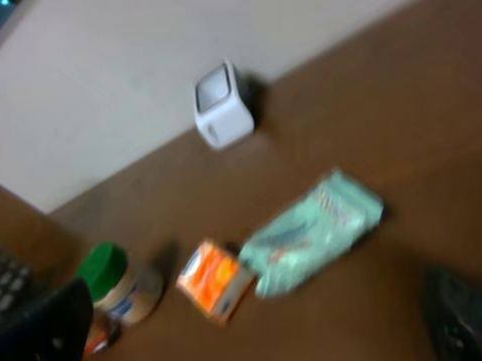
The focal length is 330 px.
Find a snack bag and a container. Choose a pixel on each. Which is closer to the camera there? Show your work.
Snack bag: pixel (315, 231), depth ≈ 27.2 cm
Container: pixel (124, 284), depth ≈ 35.4 cm
Comparison: 27.2 < 35.4
Closer: snack bag
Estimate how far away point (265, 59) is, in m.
0.572
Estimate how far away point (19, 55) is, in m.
0.640
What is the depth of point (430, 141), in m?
0.295
